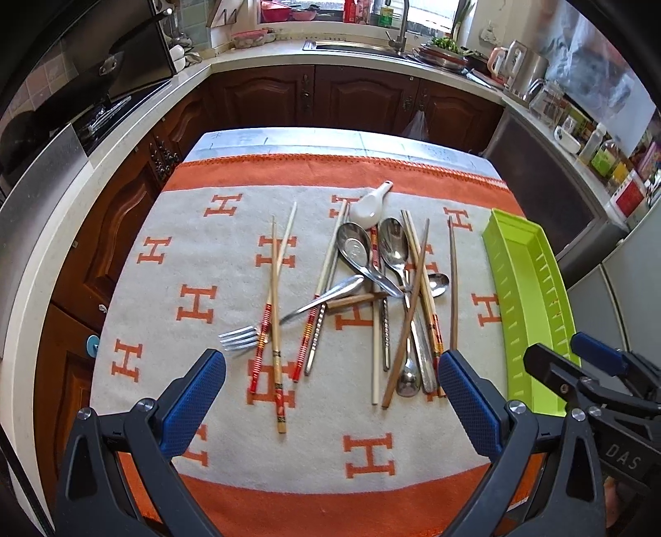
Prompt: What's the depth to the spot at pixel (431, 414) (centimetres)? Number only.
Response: 21.2

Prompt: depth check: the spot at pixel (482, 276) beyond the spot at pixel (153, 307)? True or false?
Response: true

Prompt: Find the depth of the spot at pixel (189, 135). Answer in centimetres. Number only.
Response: 56.3

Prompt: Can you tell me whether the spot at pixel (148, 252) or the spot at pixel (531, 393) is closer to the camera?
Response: spot at pixel (531, 393)

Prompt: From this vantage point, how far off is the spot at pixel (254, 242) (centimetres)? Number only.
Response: 29.7

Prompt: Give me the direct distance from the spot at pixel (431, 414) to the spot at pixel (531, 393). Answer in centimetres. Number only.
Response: 11.2

